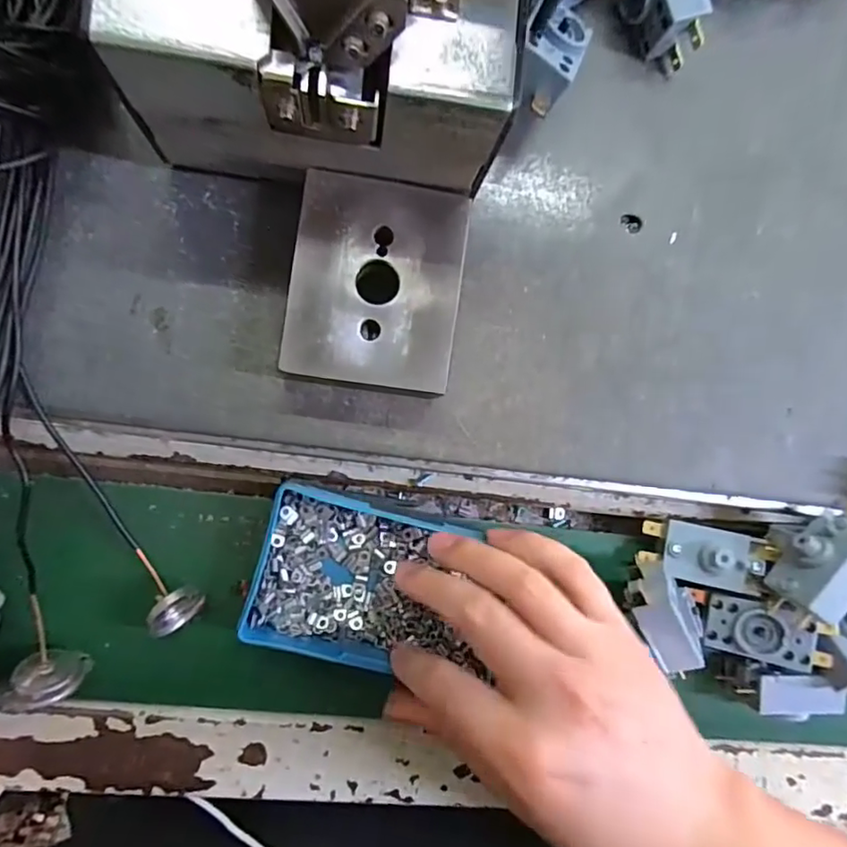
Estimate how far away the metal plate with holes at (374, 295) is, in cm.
23.8
